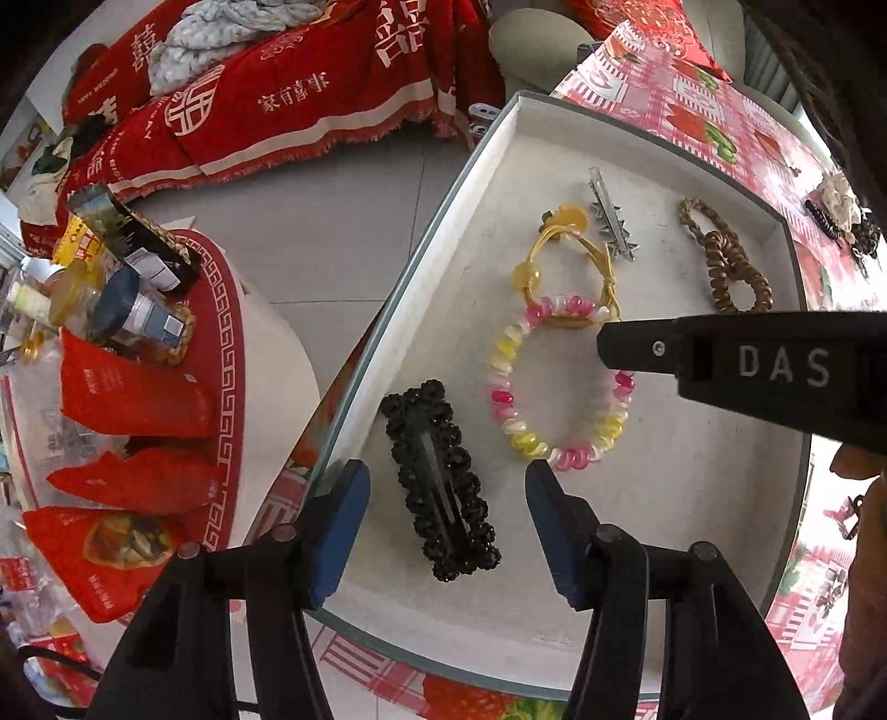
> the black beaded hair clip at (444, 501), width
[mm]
25 mm
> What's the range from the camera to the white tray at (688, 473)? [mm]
125 mm
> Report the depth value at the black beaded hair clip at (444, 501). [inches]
4.9 in
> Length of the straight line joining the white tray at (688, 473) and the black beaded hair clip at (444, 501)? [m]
0.112 m
